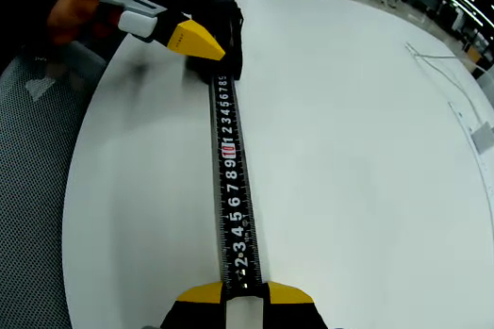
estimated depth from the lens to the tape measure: 0.115 meters
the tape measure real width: 0.022 meters
